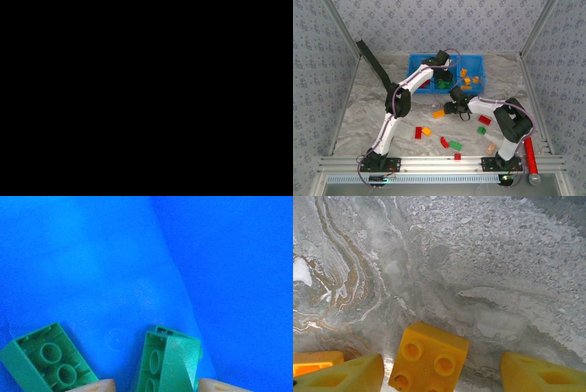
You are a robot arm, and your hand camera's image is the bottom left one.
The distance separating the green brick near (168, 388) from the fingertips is 0.006 m.
